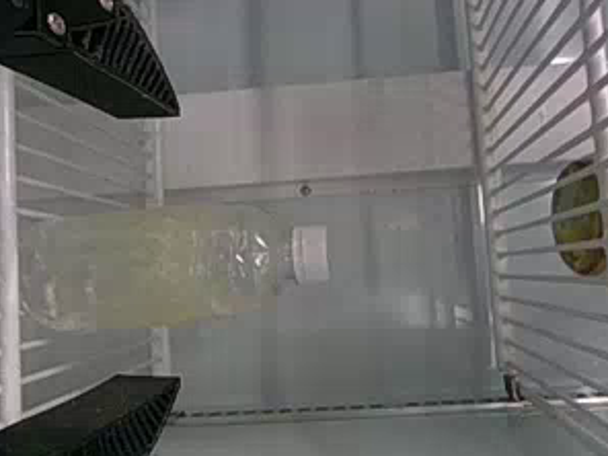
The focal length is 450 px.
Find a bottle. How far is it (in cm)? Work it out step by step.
Location: (169, 266)
Endpoints: (170, 209), (177, 326)
Size in pixels = √((177 - 170)² + (326 - 209)²) = 117 px
Actual size ≈ 6.1 cm
Distance = focal length × actual size / size in pixels = 450 × 6.1 / 117 = 23.5 cm
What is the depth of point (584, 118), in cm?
36.8
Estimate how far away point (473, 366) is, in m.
0.38
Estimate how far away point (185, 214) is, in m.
0.23
